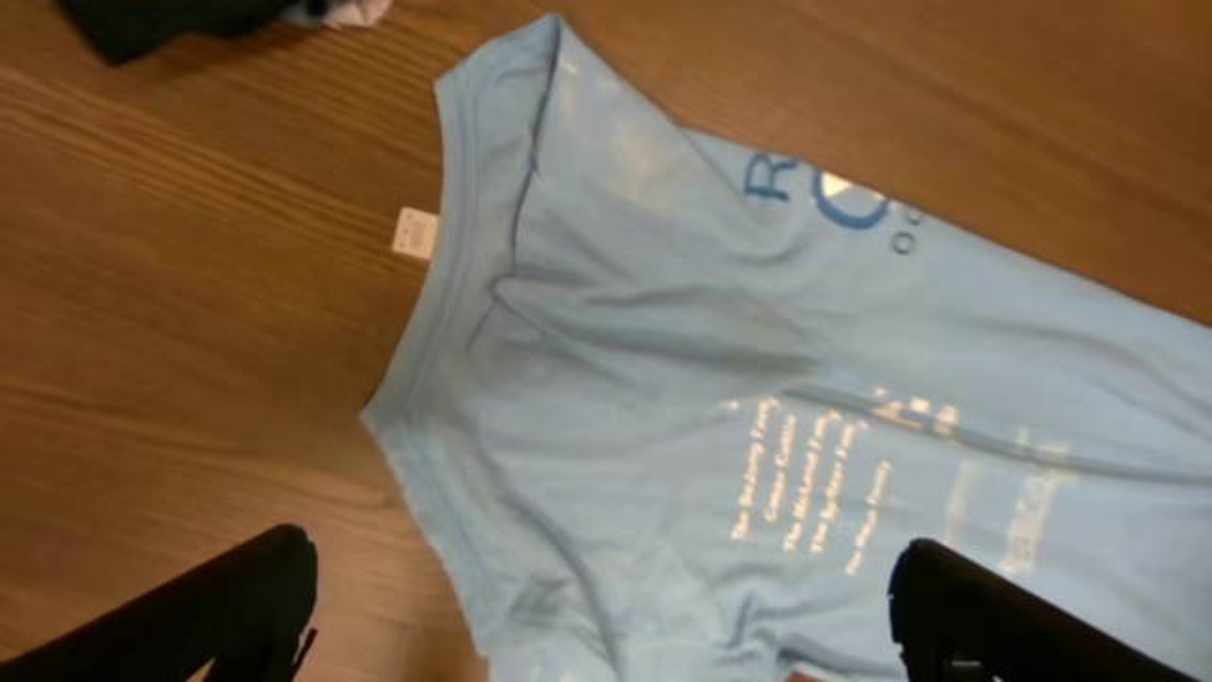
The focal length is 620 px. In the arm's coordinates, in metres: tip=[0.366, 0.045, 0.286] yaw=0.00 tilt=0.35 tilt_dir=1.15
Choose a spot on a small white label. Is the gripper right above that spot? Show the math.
Small white label: at (413, 239)
Where the gripper would land: (536, 332)
Offset right in the picture ≈ -0.072 m
Offset up in the picture ≈ 0.056 m
Picture right, in the arm's axes = (cos(yaw), sin(yaw)) = (cos(0.00), sin(0.00)) = (1.000, 0.000)
Picture up, in the arm's axes = (-sin(yaw), cos(yaw)) = (0.000, 1.000)
Move = offset right * picture right + offset up * picture up = -0.072 * (1.000, 0.000) + 0.056 * (0.000, 1.000) = (-0.072, 0.056) m
New position = tip + move = (0.366, 0.045) + (-0.072, 0.056) = (0.294, 0.101) m
Distance to move = sqrt((-0.072)^2 + 0.056^2) = 0.091 m
Lined up (within 0.02 m)? 0.091 >= 0.02, so no
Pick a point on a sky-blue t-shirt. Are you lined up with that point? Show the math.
Sky-blue t-shirt: at (739, 379)
Where the gripper would land: (536, 332)
Offset right in the picture ≈ 0.130 m
Offset up in the picture ≈ -0.030 m
Picture right, in the arm's axes = (cos(yaw), sin(yaw)) = (cos(0.00), sin(0.00)) = (1.000, 0.000)
Picture up, in the arm's axes = (-sin(yaw), cos(yaw)) = (0.000, 1.000)
Move = offset right * picture right + offset up * picture up = 0.130 * (1.000, 0.000) + (-0.030) * (0.000, 1.000) = (0.130, -0.030) m
New position = tip + move = (0.366, 0.045) + (0.130, -0.030) = (0.496, 0.015) m
Distance to move = sqrt(0.130^2 + (-0.030)^2) = 0.133 m
Lined up (within 0.02 m)? 0.133 >= 0.02, so no
